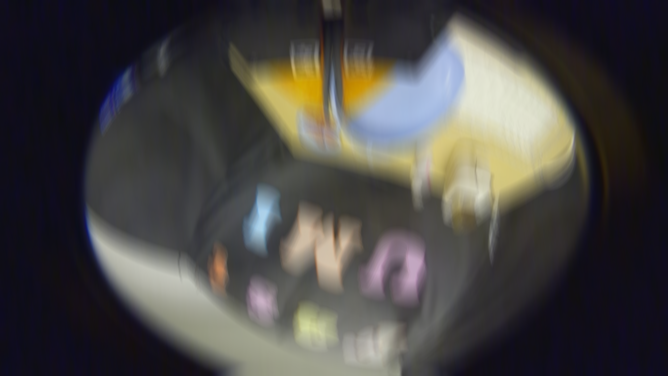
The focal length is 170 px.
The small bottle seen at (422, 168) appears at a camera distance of 45.0 centimetres.
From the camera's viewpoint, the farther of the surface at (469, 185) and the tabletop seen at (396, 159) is the tabletop seen at (396, 159).
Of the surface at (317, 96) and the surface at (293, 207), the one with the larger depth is the surface at (293, 207).
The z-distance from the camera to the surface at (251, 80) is 47.2 centimetres.
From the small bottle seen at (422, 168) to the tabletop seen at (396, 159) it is 17.8 centimetres.
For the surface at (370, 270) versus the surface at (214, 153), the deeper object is the surface at (214, 153).
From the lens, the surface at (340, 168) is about 90.1 centimetres away.
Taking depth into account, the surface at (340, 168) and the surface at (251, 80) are 64.7 centimetres apart.
